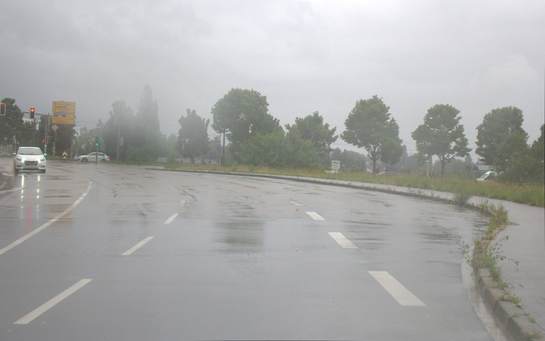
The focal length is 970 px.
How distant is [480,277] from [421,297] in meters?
1.37

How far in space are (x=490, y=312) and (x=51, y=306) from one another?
4.31m

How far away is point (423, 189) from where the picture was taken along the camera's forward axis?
41.3 metres

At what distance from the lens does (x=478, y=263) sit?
1227 cm

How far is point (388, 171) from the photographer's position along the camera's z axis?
187ft

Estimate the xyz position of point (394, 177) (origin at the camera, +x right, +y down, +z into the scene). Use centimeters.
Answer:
(690, 58, 5414)

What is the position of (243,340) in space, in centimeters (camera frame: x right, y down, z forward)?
(-23, 141, 796)

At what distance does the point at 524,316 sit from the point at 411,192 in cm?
3379

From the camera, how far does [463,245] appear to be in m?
12.6

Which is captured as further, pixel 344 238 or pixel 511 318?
pixel 344 238

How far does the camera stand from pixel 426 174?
51318mm

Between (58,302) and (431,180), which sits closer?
(58,302)

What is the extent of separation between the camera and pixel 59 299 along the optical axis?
9827 millimetres

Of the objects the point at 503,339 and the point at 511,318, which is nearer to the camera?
the point at 511,318

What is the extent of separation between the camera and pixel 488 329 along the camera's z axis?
340 inches

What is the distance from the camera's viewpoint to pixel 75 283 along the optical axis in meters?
11.1

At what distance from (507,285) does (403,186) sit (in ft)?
111

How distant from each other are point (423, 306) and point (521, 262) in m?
2.80

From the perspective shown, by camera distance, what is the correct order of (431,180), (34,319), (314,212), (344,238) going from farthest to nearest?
(431,180) > (314,212) > (344,238) > (34,319)

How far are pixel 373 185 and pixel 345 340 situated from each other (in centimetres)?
3983

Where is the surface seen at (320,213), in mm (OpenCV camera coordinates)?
(1221, 1121, 23779)

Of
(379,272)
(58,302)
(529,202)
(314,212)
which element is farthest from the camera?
(529,202)

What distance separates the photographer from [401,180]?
50236 millimetres
